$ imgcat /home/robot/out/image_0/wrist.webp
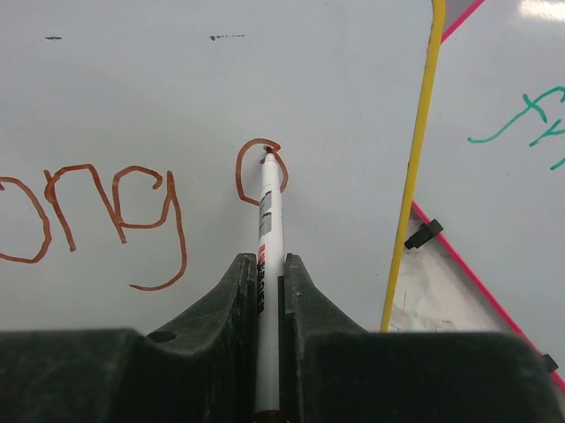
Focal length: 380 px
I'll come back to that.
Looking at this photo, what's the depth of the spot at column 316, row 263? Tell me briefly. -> Roughly 238mm.
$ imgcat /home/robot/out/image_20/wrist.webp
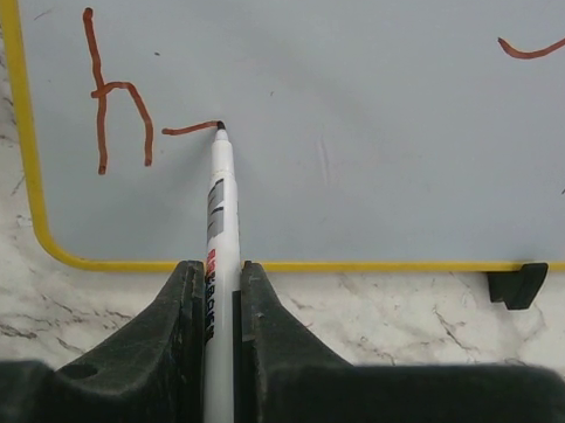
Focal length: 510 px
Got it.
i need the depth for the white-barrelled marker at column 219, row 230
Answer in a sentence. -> The depth is 149mm.
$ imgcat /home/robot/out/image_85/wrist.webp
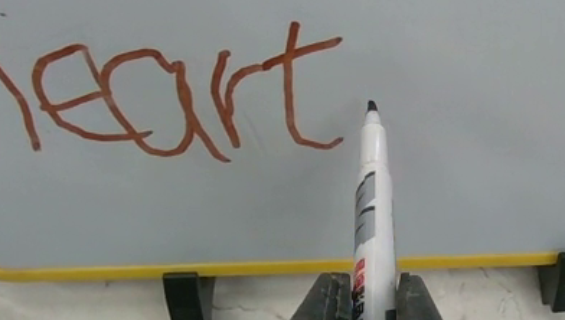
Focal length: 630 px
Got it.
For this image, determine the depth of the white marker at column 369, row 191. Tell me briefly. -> Looks like 160mm.
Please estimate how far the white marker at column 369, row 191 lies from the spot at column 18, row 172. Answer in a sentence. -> It's about 140mm.
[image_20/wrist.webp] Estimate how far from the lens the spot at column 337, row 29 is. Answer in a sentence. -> It's about 183mm away.
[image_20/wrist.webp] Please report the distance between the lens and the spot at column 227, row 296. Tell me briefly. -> Estimated at 127mm.
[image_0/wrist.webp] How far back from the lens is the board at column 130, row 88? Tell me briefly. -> Depth: 167mm.
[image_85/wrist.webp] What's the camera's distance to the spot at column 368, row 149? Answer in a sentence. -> Its depth is about 175mm.
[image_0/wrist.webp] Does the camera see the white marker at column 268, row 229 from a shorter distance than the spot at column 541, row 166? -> yes
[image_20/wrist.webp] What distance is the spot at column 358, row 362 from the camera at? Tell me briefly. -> 274mm or so.
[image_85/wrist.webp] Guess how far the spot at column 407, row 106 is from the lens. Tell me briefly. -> 217mm from the camera.
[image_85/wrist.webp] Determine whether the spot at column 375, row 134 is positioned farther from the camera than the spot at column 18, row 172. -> no
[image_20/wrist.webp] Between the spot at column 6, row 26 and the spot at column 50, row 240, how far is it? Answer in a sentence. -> That's roughly 93mm.
